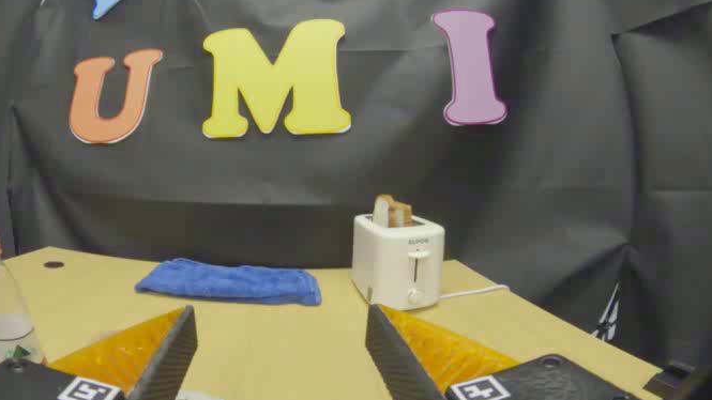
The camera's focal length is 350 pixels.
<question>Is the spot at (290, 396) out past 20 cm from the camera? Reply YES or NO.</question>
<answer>YES</answer>
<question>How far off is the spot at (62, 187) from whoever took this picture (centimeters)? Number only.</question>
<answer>70.9</answer>
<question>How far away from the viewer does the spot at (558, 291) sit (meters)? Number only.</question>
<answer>0.733</answer>
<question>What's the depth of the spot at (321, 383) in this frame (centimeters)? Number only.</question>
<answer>36.4</answer>
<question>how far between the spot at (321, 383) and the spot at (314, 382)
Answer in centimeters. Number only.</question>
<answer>1.0</answer>
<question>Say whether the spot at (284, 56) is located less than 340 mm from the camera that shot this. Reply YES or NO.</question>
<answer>NO</answer>
